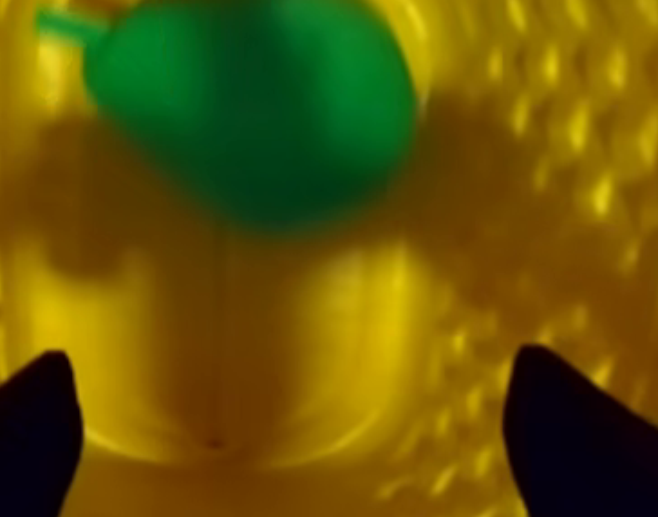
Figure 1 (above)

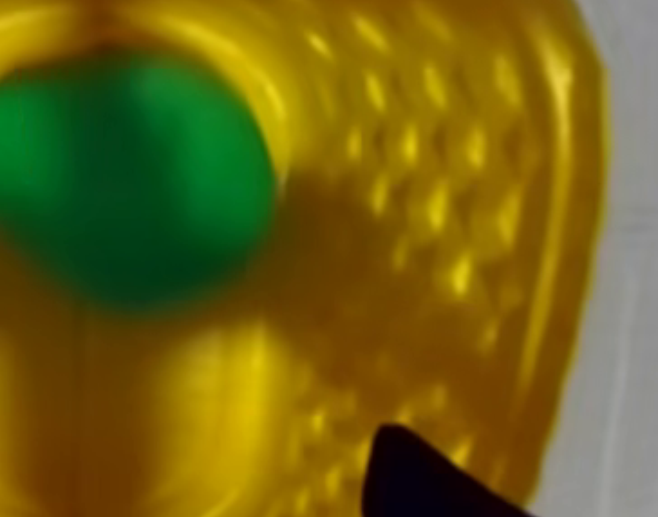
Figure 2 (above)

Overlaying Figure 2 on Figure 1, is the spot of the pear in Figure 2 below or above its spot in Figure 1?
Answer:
Below.
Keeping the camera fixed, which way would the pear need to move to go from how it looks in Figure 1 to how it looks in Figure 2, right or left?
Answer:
Left.
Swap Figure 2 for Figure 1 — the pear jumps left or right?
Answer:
Right.
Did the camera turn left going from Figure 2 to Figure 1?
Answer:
Yes.
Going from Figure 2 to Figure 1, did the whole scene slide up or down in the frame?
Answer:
Up.
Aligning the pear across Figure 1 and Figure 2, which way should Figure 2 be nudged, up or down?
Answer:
Up.
